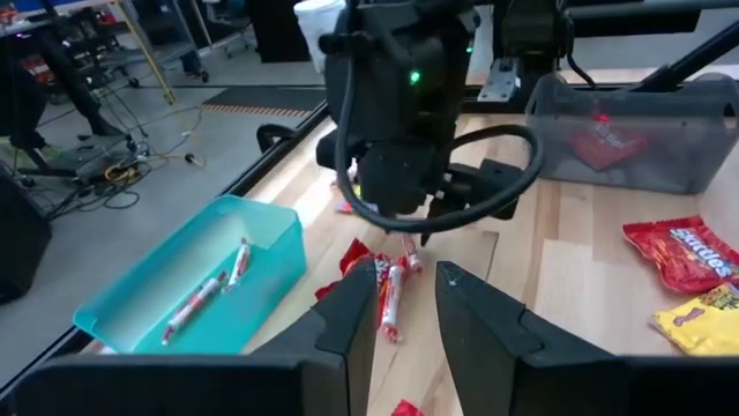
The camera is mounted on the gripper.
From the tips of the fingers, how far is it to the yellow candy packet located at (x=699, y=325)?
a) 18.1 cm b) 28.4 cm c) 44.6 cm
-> b) 28.4 cm
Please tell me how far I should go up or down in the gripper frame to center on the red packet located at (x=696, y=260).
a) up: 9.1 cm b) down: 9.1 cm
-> b) down: 9.1 cm
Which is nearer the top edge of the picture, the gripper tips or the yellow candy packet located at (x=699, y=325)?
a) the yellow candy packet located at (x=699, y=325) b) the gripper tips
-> b) the gripper tips
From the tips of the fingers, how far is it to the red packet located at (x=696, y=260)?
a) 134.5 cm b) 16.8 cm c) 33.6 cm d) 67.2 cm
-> c) 33.6 cm
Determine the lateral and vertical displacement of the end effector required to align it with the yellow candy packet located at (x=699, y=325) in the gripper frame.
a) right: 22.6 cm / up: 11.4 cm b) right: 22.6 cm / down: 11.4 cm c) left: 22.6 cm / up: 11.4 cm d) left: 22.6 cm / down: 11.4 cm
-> b) right: 22.6 cm / down: 11.4 cm
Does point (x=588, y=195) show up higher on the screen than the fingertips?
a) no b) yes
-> b) yes
